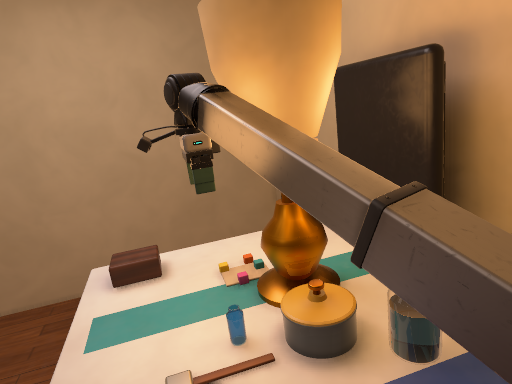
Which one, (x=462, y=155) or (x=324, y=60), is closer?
(x=324, y=60)

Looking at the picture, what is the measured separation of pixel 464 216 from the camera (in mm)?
350

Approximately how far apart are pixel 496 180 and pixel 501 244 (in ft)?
3.062

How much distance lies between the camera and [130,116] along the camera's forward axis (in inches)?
108.12

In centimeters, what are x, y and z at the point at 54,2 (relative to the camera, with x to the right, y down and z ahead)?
(-140.5, -132.1, 245.5)

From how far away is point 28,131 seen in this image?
8.432 ft

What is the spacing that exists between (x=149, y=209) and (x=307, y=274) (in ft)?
7.315

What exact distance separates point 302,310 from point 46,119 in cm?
257.9

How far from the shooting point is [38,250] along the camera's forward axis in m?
2.755

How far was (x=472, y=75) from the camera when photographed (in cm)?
109.8

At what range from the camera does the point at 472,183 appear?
117.3cm

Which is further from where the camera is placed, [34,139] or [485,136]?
[34,139]

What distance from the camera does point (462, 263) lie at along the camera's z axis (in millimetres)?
297

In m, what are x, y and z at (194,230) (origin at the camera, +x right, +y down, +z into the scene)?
(-0.539, 0.337, 3.084)

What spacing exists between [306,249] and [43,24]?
8.543 feet

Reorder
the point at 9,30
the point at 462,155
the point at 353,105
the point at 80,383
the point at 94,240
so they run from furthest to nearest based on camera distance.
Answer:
1. the point at 94,240
2. the point at 9,30
3. the point at 353,105
4. the point at 462,155
5. the point at 80,383

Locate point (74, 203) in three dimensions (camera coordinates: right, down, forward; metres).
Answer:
(-1.422, 0.090, 2.759)

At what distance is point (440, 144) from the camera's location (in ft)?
3.433

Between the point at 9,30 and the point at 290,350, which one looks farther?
the point at 9,30

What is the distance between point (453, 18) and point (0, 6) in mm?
2753

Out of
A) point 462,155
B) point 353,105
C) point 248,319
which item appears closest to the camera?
point 248,319

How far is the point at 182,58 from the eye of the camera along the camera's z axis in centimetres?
276.8

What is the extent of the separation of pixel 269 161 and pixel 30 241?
2.881 m
